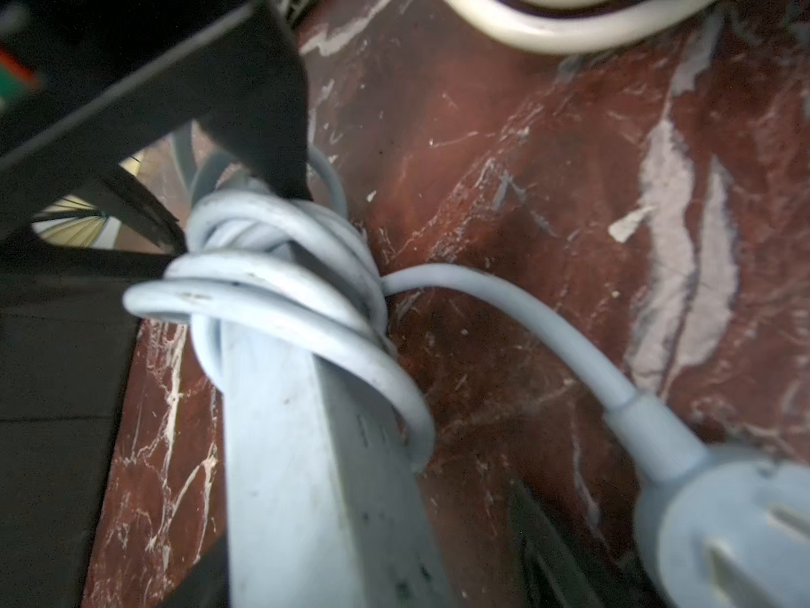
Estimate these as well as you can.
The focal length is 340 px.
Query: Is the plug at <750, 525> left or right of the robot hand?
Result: right
